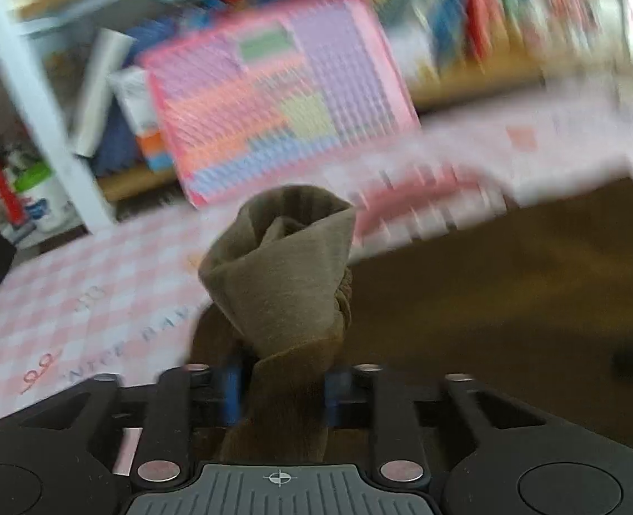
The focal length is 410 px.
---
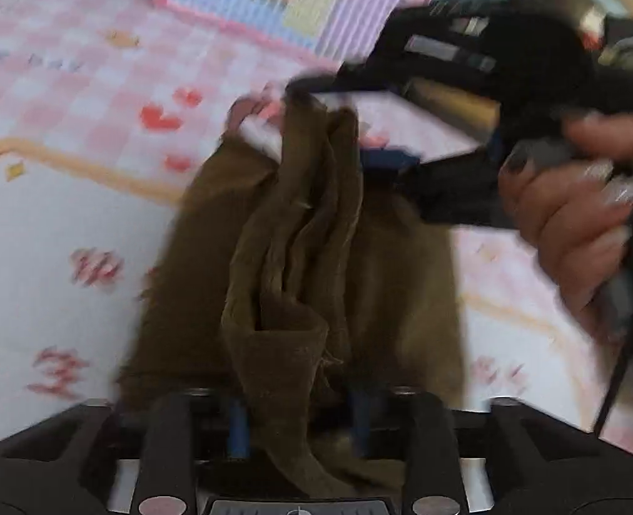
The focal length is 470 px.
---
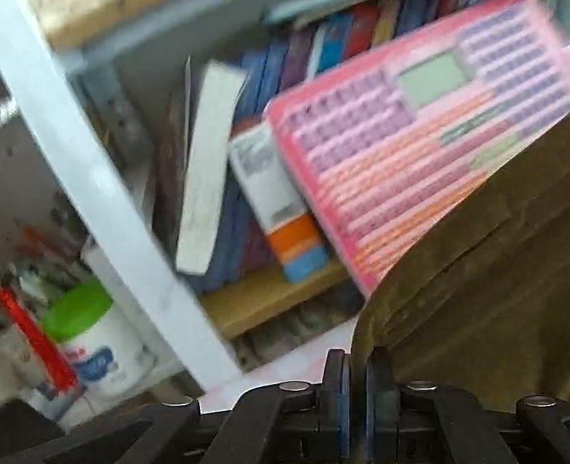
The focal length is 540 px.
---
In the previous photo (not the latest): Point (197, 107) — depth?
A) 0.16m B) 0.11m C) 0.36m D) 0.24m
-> C
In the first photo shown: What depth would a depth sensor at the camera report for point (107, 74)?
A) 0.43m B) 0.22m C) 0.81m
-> A
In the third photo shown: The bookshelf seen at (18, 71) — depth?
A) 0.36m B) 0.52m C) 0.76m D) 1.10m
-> A
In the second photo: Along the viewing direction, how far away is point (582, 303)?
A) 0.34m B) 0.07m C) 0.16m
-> C
